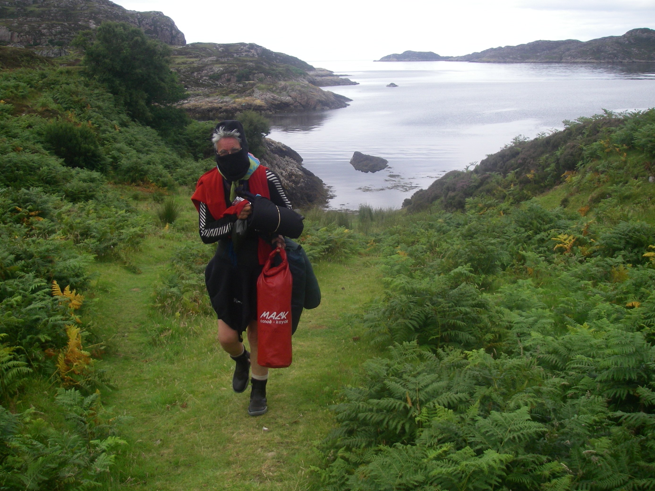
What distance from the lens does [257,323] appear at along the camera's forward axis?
4072 mm

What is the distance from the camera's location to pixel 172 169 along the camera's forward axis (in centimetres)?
2234

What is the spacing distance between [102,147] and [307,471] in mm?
19215

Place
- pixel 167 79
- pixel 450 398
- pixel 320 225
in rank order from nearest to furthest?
pixel 450 398 → pixel 320 225 → pixel 167 79

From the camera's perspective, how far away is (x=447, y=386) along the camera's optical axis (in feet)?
11.4

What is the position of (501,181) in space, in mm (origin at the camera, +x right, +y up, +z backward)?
(6719, 2467, -18015)

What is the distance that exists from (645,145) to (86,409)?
13.9m

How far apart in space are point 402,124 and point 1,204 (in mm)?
69650

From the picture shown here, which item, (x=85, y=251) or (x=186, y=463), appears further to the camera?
(x=85, y=251)

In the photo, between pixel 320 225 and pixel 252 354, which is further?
pixel 320 225

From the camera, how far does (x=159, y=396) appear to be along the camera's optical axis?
187 inches

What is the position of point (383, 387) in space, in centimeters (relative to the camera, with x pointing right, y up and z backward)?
(46, -116, -376)

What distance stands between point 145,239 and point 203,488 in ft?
26.8

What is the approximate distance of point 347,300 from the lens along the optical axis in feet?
26.1

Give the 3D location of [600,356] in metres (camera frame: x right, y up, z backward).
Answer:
(2.10, -0.86, -3.57)

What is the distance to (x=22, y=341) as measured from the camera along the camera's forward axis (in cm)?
452

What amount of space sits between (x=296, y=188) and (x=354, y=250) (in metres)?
26.4

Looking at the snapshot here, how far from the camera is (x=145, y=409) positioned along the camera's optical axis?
14.9ft

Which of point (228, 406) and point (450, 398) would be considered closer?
point (450, 398)

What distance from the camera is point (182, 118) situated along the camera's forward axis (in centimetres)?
3292

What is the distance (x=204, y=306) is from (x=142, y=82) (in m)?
29.0

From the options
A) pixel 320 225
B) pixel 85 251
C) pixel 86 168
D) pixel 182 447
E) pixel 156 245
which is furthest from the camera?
pixel 86 168

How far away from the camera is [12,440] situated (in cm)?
296
